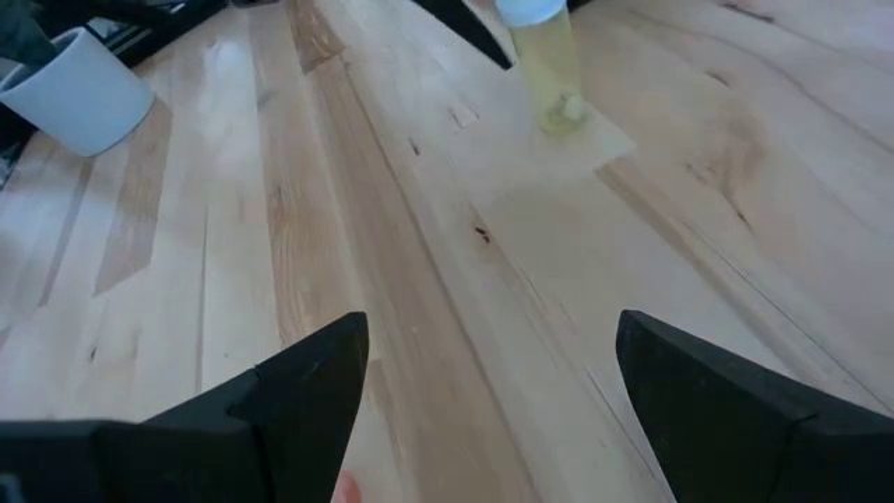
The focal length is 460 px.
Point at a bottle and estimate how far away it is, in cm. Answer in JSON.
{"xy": [538, 48], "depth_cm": 17.2}
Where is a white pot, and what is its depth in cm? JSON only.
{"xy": [81, 98], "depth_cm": 39.6}
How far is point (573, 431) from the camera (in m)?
0.135
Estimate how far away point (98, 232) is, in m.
0.339
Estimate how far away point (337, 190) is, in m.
0.250
